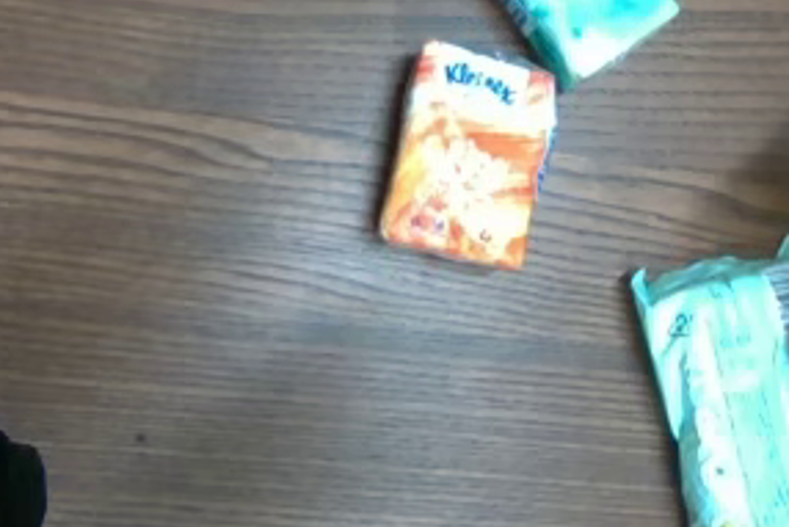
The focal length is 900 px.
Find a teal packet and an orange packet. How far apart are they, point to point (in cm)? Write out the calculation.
Teal packet: pixel (771, 462), depth ≈ 33.9 cm
Orange packet: pixel (478, 128), depth ≈ 31.9 cm
Gap across the image ≈ 16.8 cm
Depth gap = 33.9 - 31.9 = 2.0 cm
Total distance = sqrt(gap across the image^2 + depth gap^2) = sqrt(16.8^2 + 2.0^2) = 16.9 cm
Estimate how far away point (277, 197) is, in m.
0.330
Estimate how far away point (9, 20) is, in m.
0.317
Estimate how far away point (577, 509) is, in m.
0.340
